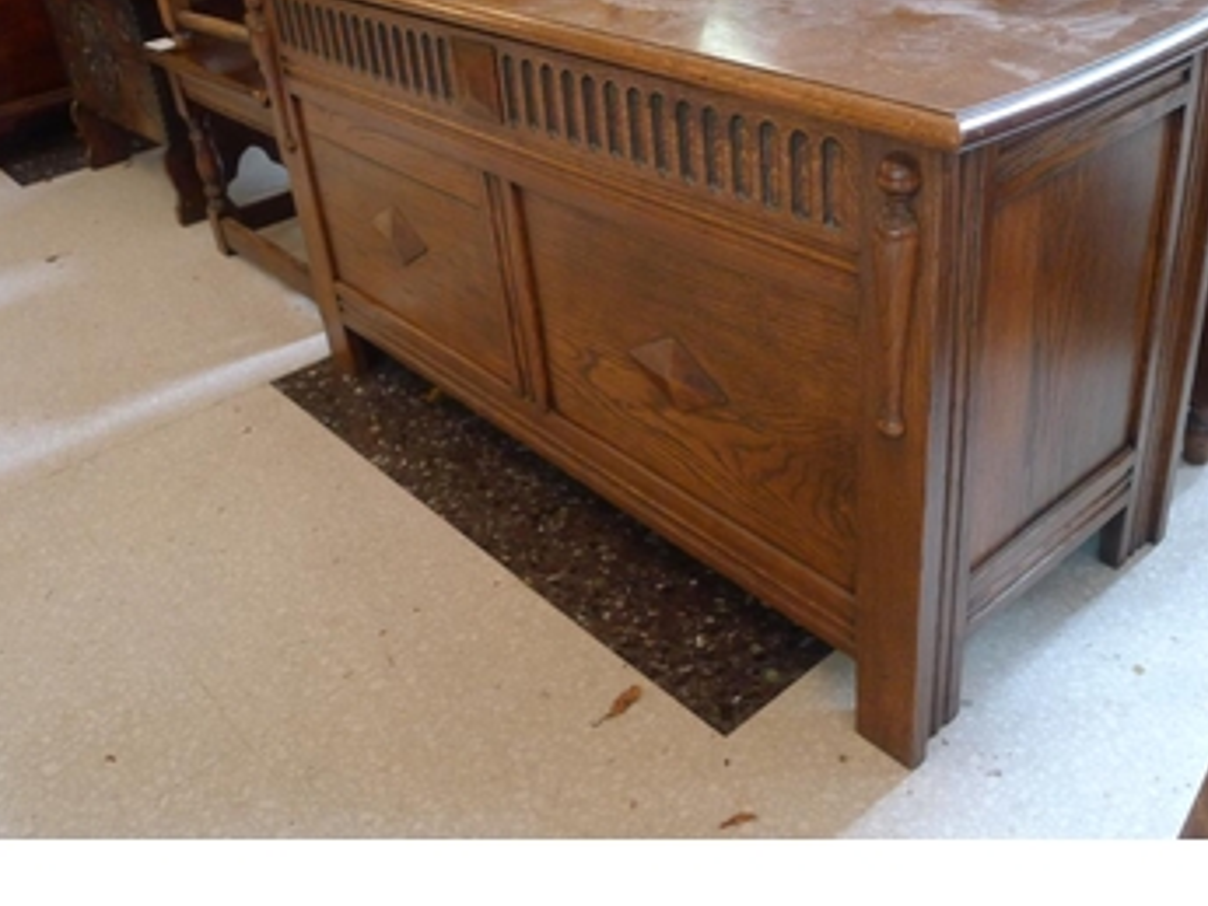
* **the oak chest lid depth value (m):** 1.5
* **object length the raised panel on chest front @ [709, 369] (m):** 0.4
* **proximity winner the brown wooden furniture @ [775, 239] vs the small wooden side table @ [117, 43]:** brown wooden furniture
